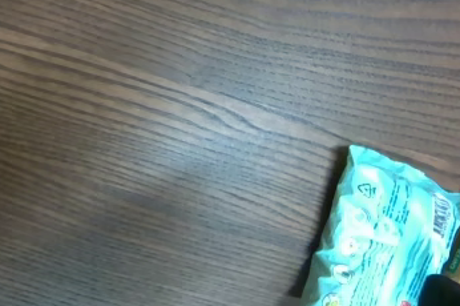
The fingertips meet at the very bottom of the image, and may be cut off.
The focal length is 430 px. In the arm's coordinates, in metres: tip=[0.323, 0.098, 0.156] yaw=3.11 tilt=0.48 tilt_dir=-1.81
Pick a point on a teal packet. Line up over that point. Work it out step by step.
Teal packet: at (396, 217)
Going straight down, the gripper lands at: (153, 204)
Offset right in the image: about 0.139 m
Offset up in the image: about -0.005 m
Image right, in the arm's axes = (cos(yaw), sin(yaw)) = (cos(3.11), sin(3.11)) = (-1.000, 0.032)
Image up, in the arm's axes = (-sin(yaw), cos(yaw)) = (-0.032, -1.000)
Move = offset right * image right + offset up * image up = 0.139 * (-1.000, 0.032) + (-0.005) * (-0.032, -1.000) = (-0.139, 0.009) m
Goal = tip + move = (0.323, 0.098) + (-0.139, 0.009) = (0.184, 0.107) m
Length of the move = sqrt((-0.139)^2 + 0.009^2) = 0.139 m
Lined up to begin with (within 0.02 m)? 0.139 >= 0.02, so no
